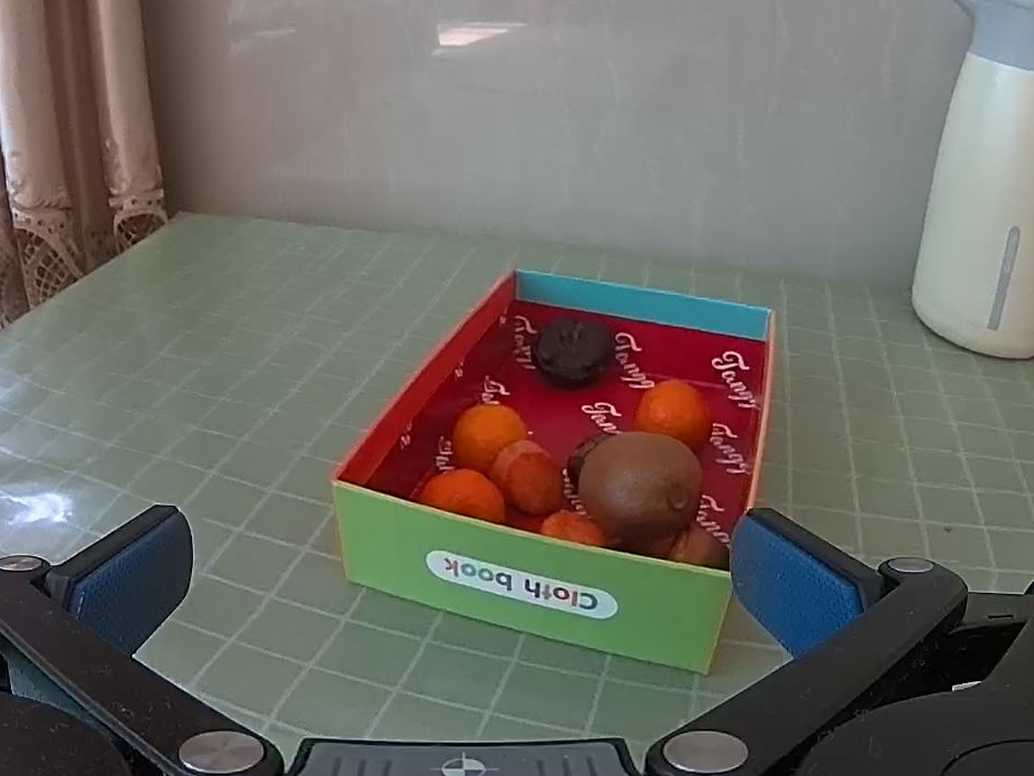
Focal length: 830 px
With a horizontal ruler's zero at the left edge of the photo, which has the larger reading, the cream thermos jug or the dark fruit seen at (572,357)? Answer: the cream thermos jug
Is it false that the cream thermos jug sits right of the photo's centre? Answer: no
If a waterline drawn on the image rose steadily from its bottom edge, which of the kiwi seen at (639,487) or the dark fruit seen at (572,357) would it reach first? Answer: the kiwi
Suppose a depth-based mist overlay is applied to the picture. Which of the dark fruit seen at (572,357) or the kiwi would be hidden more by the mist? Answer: the dark fruit
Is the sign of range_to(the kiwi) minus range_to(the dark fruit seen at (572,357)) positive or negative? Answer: negative
